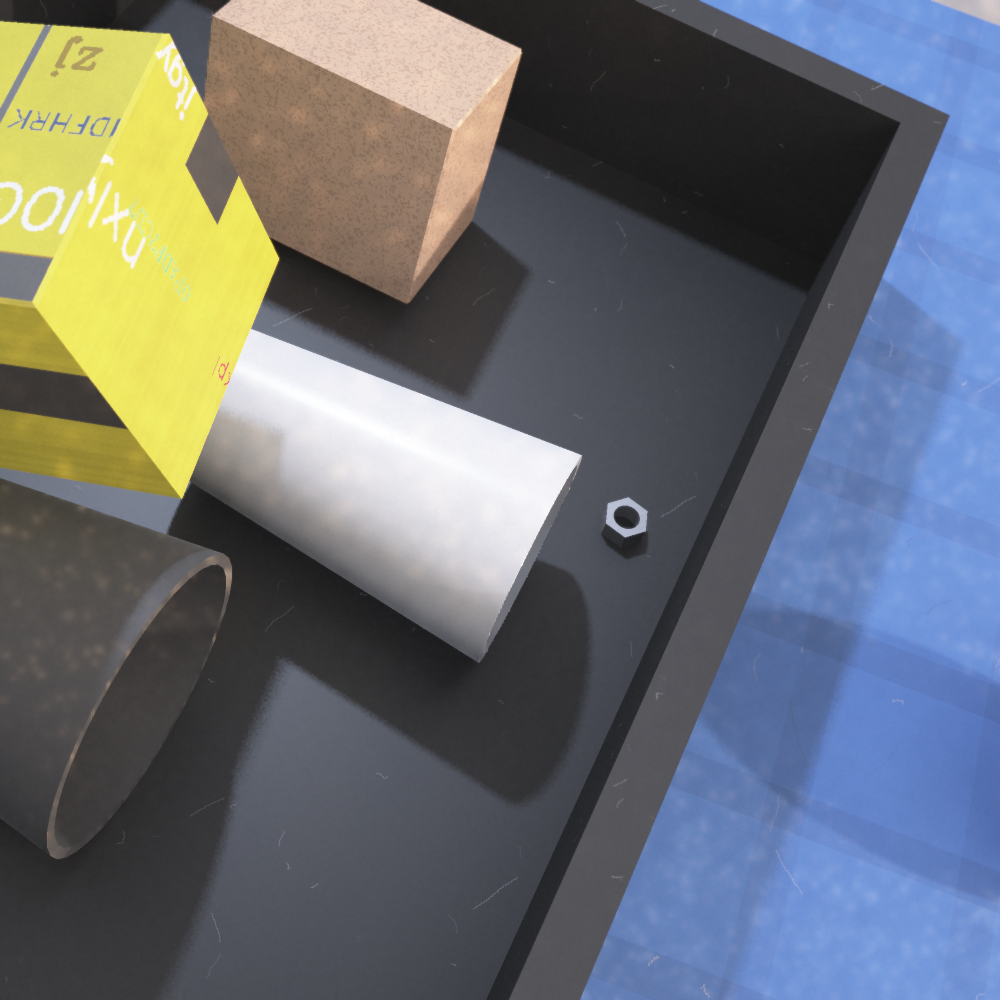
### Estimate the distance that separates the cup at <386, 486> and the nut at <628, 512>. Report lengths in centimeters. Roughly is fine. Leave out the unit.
10

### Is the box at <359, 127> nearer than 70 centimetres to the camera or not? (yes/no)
Yes.

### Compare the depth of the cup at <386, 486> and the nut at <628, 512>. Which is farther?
nut

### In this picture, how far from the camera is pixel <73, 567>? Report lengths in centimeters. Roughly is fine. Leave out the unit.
33

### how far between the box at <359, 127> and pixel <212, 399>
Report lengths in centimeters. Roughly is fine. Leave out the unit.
13

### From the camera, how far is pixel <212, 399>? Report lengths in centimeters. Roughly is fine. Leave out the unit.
35

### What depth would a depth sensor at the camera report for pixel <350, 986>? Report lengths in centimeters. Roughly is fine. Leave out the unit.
37

